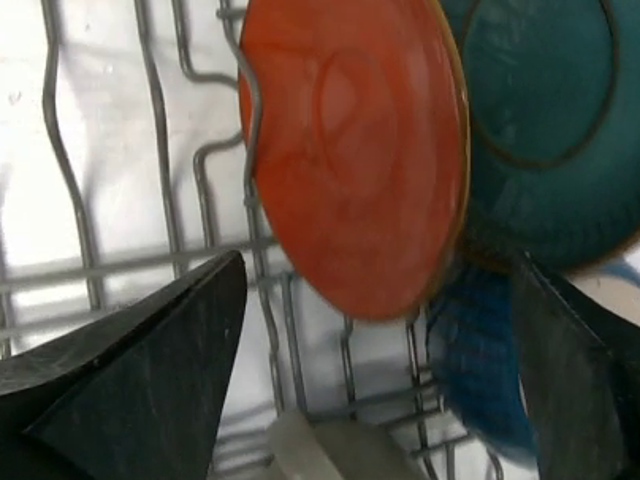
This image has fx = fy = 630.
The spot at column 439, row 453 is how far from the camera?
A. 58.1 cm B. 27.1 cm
B
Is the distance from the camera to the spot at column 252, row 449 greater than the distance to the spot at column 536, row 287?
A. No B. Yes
B
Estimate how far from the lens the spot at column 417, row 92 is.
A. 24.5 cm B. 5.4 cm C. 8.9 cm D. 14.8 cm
D
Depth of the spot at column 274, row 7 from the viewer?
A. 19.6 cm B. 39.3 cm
A
